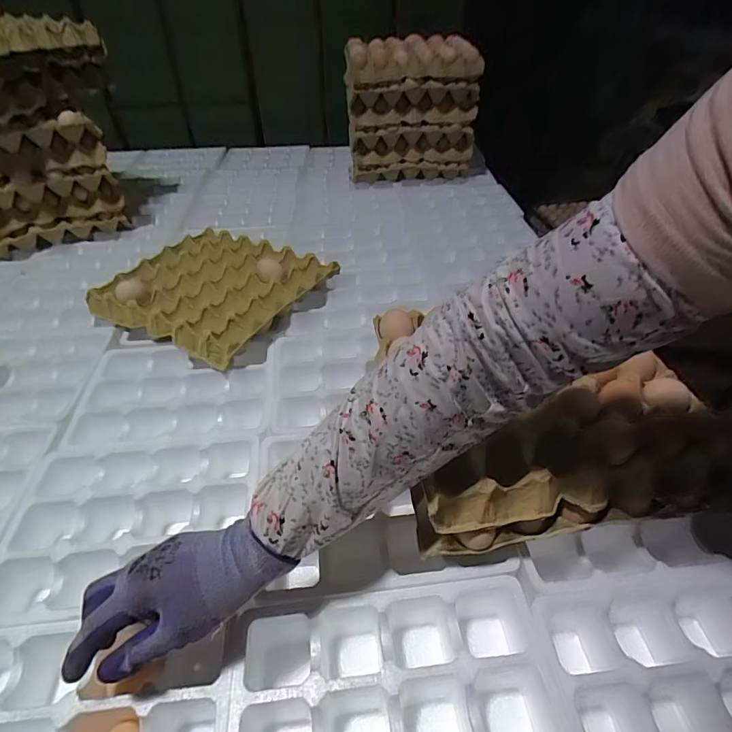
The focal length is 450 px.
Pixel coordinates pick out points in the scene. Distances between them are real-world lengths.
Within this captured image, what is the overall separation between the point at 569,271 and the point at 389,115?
106.0 centimetres

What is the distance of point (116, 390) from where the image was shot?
596mm

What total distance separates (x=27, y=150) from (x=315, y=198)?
0.589 meters

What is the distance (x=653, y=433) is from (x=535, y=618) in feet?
0.616

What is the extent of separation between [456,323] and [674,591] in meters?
0.316

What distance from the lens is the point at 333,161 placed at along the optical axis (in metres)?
1.439

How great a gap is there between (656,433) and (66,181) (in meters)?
1.048

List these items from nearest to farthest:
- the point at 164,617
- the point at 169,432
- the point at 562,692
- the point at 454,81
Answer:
the point at 164,617
the point at 562,692
the point at 169,432
the point at 454,81

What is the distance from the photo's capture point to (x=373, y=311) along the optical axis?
74.6 centimetres

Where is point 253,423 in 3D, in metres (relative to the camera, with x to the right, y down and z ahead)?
(-0.137, 0.070, 0.545)

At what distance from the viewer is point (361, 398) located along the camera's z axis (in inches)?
12.69

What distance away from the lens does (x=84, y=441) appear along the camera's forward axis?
1.731 feet

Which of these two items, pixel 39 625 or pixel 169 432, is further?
pixel 169 432

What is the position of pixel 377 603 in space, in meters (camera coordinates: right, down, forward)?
(0.010, 0.203, 0.384)

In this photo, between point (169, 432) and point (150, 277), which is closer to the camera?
point (169, 432)

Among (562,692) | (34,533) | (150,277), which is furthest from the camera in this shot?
(150,277)

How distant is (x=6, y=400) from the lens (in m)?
0.585

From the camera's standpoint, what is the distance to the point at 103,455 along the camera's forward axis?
1.675ft

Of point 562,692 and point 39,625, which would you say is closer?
point 562,692

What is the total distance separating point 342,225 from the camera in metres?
1.009

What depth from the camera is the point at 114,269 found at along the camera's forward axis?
870 mm

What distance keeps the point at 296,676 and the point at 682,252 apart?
0.432 metres

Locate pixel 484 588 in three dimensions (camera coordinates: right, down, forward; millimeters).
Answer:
(104, 194, 393)
